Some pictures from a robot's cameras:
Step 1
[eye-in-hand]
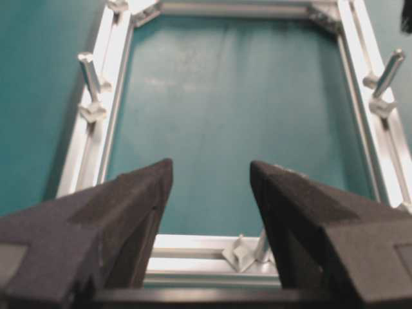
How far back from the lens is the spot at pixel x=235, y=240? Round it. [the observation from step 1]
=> 31 centimetres
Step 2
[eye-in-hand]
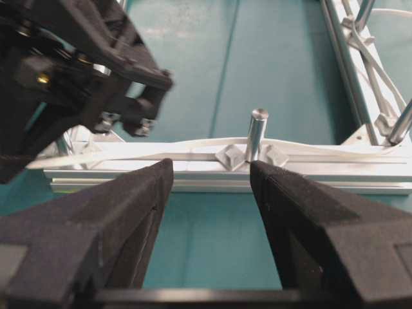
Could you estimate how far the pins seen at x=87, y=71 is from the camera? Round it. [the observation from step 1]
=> 35 centimetres
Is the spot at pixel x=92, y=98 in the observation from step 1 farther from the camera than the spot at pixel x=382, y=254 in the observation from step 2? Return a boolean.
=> True
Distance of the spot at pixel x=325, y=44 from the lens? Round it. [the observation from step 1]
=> 48 centimetres
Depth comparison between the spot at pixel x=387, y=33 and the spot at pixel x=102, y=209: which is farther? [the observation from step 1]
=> The spot at pixel x=387, y=33
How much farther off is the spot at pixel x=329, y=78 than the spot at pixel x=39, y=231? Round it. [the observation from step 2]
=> 36 centimetres
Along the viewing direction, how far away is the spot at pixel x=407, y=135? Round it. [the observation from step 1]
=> 41 centimetres
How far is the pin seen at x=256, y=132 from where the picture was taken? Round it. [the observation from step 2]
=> 30 centimetres
